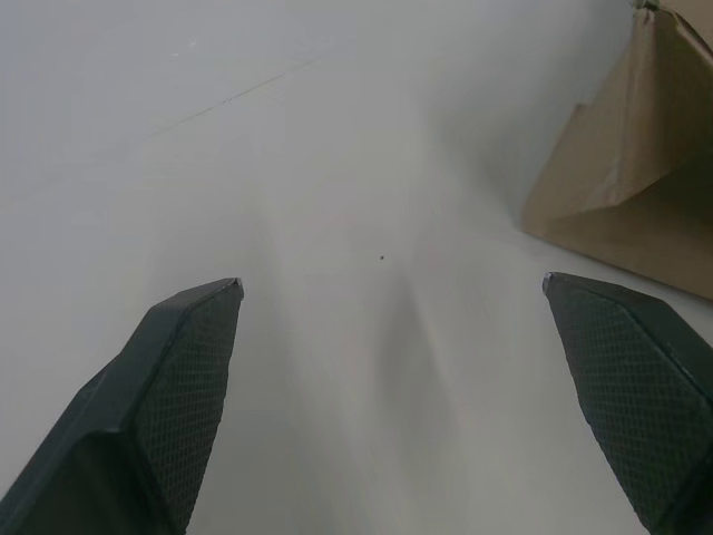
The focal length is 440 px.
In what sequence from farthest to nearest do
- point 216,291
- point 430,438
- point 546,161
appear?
point 546,161 → point 430,438 → point 216,291

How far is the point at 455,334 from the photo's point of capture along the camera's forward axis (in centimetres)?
16.2

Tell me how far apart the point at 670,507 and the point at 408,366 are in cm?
10.2

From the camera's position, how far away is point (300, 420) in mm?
153

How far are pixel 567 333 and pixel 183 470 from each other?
0.076 meters

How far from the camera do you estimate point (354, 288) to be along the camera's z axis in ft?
0.583

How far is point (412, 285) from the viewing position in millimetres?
174

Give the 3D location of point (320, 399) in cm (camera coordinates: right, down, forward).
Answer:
(-1.4, 4.8, 15.7)

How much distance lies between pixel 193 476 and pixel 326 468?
83mm

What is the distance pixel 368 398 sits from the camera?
0.156 m

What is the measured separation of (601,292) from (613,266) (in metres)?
0.105

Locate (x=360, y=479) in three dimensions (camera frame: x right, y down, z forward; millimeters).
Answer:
(0, 70, 141)

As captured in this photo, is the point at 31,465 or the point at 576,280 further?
the point at 576,280

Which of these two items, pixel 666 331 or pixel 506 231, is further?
pixel 506 231

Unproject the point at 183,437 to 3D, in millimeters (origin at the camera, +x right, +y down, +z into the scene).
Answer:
(-27, 26, 66)

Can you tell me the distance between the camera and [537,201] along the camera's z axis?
18.0 centimetres

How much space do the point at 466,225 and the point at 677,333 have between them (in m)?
0.122

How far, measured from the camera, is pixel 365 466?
0.471 feet

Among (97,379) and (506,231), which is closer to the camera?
(97,379)

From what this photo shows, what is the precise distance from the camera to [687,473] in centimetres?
5.8

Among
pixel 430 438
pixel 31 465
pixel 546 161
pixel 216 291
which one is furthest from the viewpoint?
pixel 546 161

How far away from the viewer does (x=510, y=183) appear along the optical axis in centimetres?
19.0
